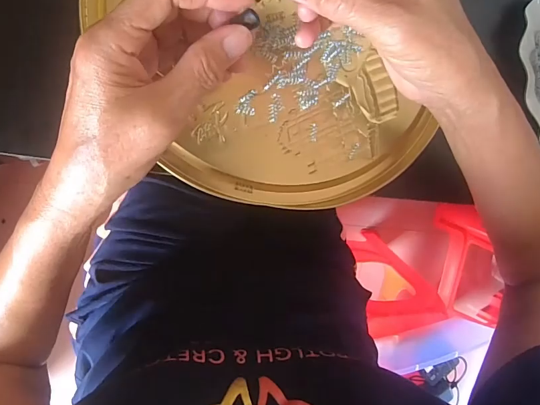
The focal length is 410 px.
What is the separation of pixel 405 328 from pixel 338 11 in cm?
64.0

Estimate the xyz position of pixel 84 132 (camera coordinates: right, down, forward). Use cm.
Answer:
(-8.6, -3.2, 17.5)

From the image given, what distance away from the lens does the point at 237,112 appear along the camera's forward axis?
280 millimetres

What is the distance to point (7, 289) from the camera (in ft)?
0.748

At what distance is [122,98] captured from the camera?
0.564 ft

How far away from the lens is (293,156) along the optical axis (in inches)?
11.67

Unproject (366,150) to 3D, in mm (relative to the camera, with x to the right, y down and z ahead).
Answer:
(75, -38, 310)

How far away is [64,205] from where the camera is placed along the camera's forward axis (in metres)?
0.193

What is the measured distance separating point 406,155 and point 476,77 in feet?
0.437

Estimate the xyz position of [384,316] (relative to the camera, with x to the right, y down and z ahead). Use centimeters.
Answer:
(20.3, 19.7, 67.6)

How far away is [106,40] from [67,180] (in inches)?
2.88

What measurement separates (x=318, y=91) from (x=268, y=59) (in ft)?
0.141

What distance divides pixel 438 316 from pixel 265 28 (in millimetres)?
651

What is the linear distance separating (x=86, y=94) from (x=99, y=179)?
42mm

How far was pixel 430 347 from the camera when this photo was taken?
2.141 feet

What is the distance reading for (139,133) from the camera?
177 mm

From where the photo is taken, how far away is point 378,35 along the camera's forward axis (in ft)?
0.584

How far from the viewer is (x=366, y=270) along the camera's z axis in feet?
3.710
